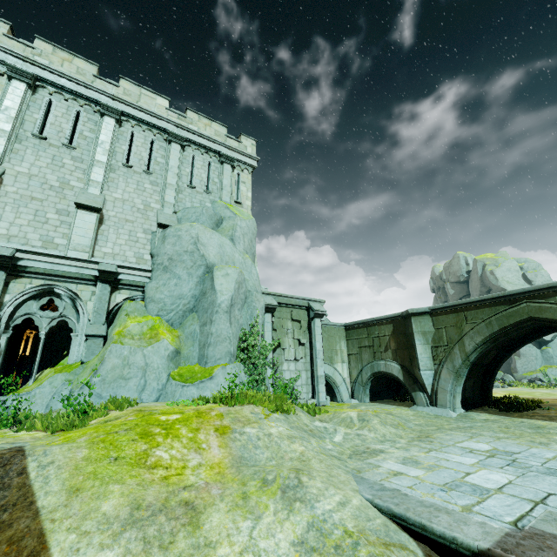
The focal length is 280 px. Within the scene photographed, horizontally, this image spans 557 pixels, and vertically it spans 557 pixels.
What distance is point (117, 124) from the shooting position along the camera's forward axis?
1418 cm

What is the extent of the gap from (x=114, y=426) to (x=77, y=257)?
783 centimetres

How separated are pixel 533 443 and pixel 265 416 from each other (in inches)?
297

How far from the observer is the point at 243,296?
12.4m

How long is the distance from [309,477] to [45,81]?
61.1 feet

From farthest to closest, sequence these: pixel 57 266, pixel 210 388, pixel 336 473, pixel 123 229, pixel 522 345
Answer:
pixel 522 345
pixel 123 229
pixel 57 266
pixel 210 388
pixel 336 473

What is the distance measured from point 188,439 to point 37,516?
99.5 inches

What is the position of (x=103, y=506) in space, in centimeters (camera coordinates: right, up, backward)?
(-248, -323, -394)

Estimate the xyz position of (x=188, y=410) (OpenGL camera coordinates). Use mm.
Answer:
(-2442, -3575, -7551)

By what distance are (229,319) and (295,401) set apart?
6.59 metres

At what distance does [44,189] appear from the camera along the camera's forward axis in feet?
38.0

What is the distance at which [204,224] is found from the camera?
1405 centimetres

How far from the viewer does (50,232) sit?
1112 cm

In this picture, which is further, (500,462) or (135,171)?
(135,171)

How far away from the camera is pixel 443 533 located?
12.0 ft

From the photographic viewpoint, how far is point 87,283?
11.3m

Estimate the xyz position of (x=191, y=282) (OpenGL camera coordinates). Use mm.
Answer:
(-3775, -171, -12141)

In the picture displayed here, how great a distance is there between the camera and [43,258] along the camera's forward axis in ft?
34.4

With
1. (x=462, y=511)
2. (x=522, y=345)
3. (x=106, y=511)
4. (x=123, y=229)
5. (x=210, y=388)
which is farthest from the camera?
(x=522, y=345)

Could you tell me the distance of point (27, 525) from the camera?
3.60m

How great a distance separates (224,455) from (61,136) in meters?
15.1

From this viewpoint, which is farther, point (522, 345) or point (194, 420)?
point (522, 345)

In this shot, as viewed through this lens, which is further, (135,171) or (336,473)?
(135,171)
